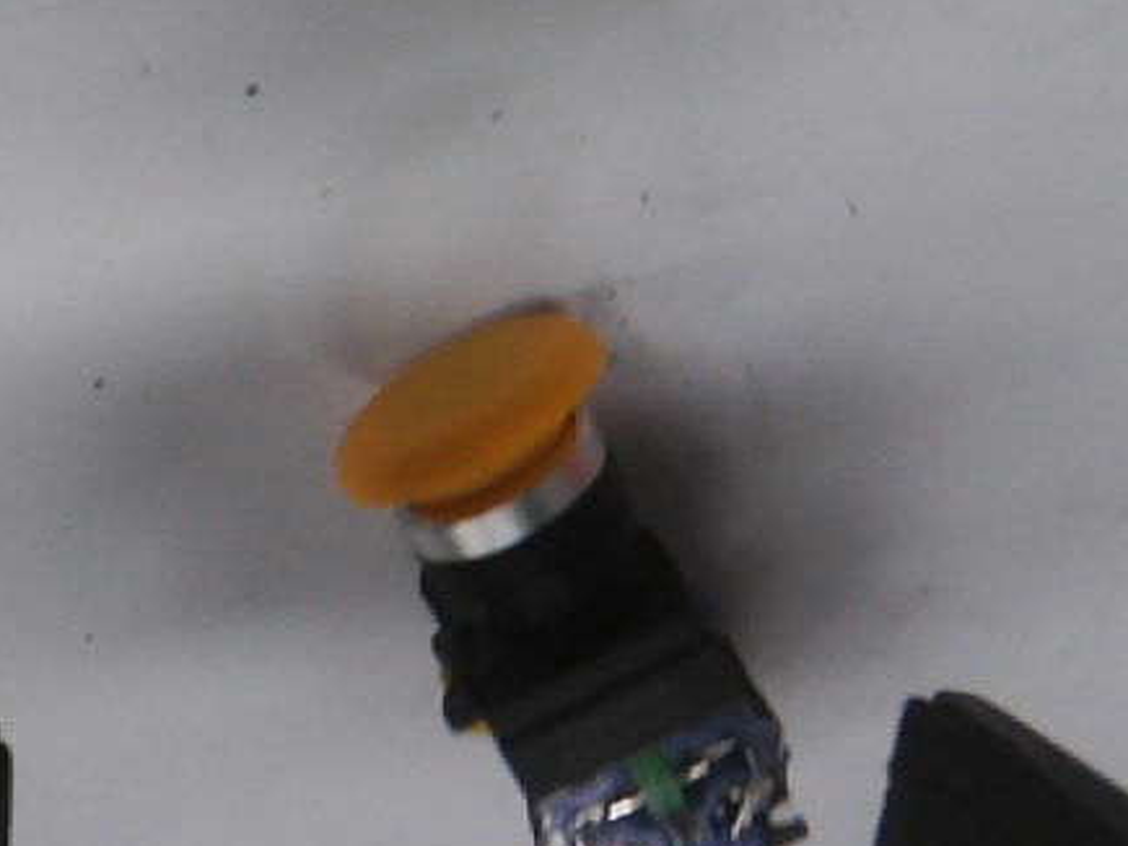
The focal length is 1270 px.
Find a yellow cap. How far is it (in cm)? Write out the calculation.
Pixel: (475, 419)
Opposite edges: (353, 501), (597, 338)
Size in the image = √((597 − 353)² + (501 − 338)²) = 293 px
Actual size ≈ 3.8 cm
Depth = focal length × actual size / size in the image = 1270 × 3.8 / 293 = 16.5 cm
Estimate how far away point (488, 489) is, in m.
0.159
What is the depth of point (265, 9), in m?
0.171
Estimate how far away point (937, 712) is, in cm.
10.7
